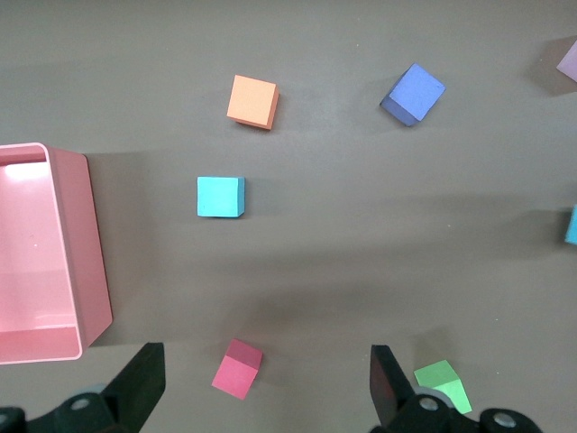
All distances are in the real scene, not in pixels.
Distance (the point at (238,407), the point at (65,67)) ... 65 centimeters
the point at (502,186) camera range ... 57 centimeters
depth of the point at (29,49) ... 56 centimeters
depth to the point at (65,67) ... 56 centimeters
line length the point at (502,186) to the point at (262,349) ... 49 centimeters
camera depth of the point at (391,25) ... 54 centimeters
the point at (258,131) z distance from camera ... 57 centimeters
